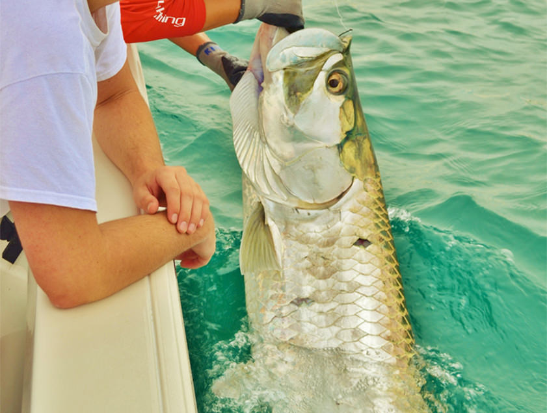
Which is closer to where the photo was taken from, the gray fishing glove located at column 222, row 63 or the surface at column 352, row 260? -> The surface at column 352, row 260
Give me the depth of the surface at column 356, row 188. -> Approx. 102.5 centimeters
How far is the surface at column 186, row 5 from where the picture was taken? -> Approx. 125.2 centimeters
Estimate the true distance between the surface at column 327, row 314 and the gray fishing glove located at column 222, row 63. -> Approx. 77.9 centimeters
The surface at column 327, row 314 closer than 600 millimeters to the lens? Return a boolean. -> False
